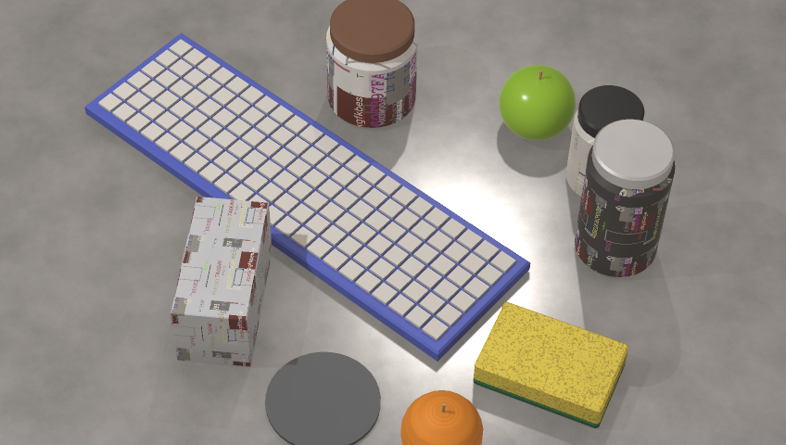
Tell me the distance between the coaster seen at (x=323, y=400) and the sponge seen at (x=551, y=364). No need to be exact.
19 centimetres
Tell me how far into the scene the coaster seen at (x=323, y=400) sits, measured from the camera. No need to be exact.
143 centimetres
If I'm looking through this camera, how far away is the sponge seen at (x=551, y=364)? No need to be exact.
143 centimetres
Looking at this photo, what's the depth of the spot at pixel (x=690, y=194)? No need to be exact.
158 centimetres
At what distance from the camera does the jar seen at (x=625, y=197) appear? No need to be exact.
143 centimetres
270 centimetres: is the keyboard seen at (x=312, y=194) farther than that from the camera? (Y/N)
N
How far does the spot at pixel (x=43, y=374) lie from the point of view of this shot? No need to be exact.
145 centimetres
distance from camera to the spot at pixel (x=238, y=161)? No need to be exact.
158 centimetres
